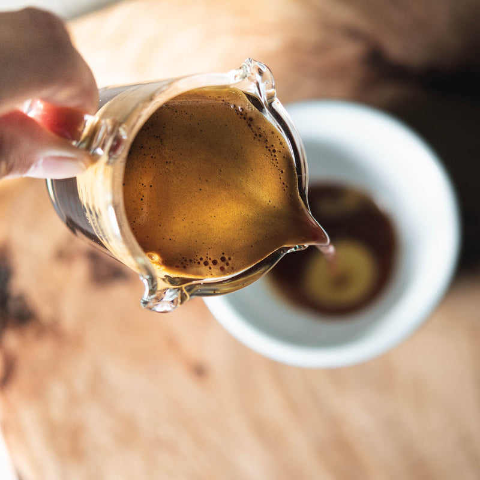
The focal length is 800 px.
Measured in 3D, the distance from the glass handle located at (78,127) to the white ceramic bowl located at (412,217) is five inches.
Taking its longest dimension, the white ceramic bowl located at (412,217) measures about four inches.
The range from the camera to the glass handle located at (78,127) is nine inches.
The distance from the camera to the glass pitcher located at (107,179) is eight inches.
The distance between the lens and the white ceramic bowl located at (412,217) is twelve inches.
